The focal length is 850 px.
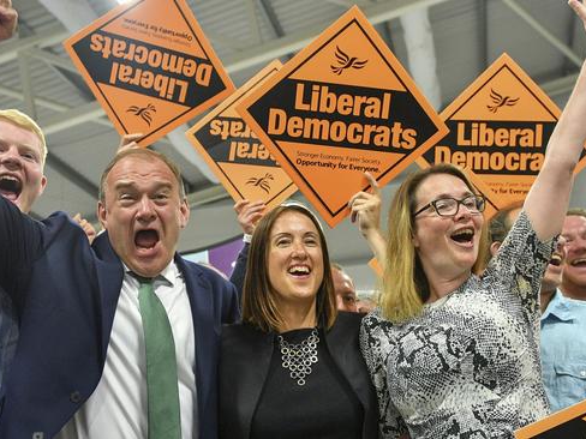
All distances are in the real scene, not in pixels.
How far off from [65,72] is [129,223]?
6.78 m

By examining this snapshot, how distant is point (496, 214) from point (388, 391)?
0.87m

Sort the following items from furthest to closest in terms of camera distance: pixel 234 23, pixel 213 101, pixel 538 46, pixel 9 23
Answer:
pixel 538 46, pixel 234 23, pixel 213 101, pixel 9 23

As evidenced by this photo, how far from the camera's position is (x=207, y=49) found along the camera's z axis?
311 cm

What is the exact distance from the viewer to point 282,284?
2.33 metres

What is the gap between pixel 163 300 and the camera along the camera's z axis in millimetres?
2255

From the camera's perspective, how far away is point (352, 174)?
9.10 feet

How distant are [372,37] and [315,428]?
4.48 ft

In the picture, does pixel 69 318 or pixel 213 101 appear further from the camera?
pixel 213 101

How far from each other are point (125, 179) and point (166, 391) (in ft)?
1.95

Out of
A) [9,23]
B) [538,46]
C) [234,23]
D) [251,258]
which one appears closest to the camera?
[9,23]

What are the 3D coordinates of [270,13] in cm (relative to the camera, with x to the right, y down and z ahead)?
(-21, -194, 799)

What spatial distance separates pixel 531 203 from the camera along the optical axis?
6.68ft

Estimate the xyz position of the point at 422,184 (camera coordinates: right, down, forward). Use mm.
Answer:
(346, -95, 2278)

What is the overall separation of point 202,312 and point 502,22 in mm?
8058

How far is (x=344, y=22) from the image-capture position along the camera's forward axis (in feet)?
9.33

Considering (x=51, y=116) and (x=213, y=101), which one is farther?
(x=51, y=116)

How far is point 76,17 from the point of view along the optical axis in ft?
19.9

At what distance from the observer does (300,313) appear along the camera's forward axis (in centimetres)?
237

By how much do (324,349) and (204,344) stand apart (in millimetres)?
322

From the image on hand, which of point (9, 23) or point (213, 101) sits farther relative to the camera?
point (213, 101)

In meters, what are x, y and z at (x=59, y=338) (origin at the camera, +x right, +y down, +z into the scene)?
(-0.53, 0.27, 1.93)

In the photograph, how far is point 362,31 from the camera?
9.41ft
